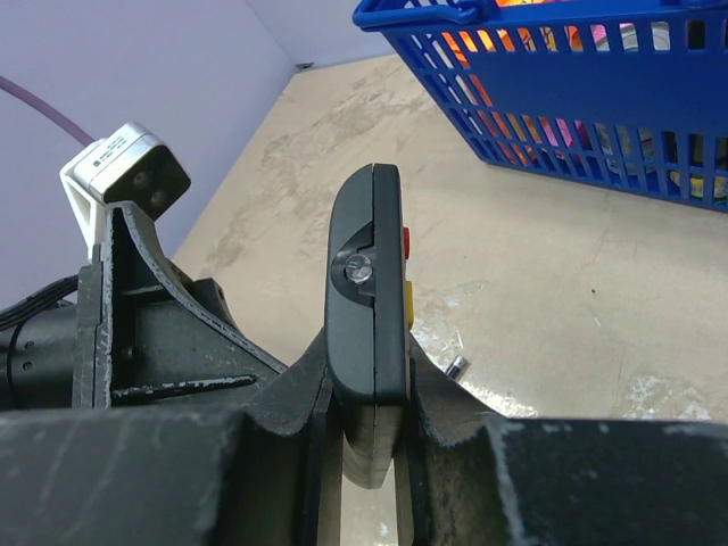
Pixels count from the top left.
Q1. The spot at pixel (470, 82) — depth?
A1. Around 36.7 centimetres

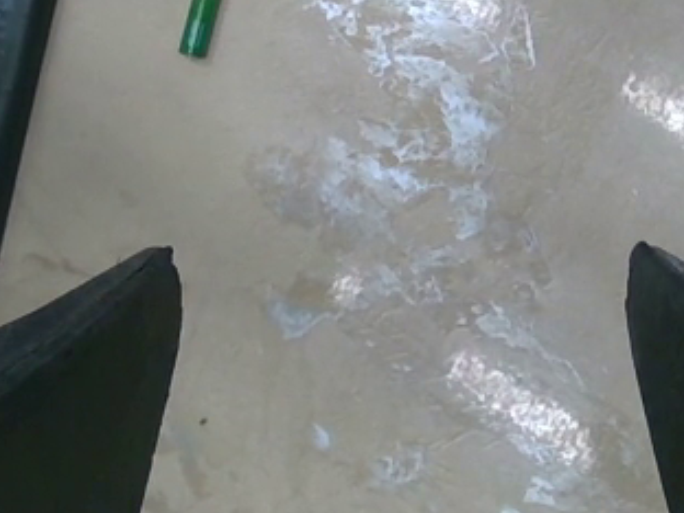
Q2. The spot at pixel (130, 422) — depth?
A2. Around 12.7 centimetres

